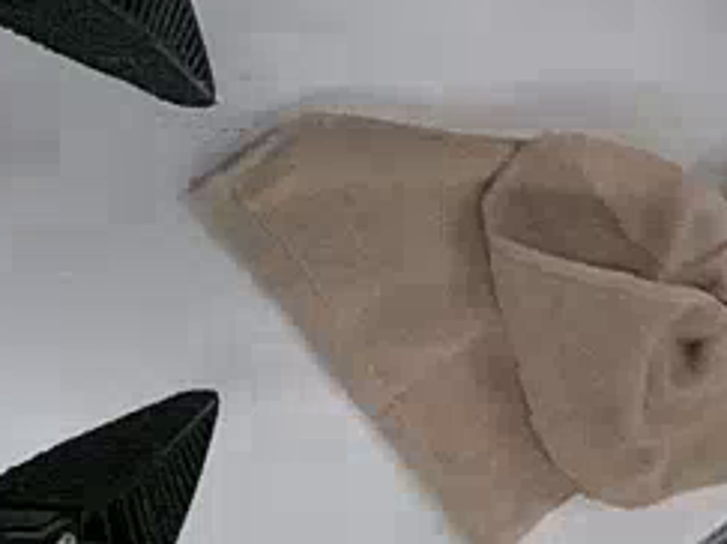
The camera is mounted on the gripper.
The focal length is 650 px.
**Question:** What's the camera depth reading for pixel x=581, y=127? Say it as you would aloud.
**Answer:** Thirty-two centimetres.

**Question:** What's the camera depth reading for pixel x=270, y=49? Say it as you would aloud.
**Answer:** Twenty-four centimetres.

**Question:** What's the camera depth reading for pixel x=375, y=315? Say it as you would aloud.
**Answer:** Thirty-one centimetres.

**Question:** What's the camera depth reading for pixel x=504, y=270? Say it as you would aloud.
**Answer:** Thirty-one centimetres.

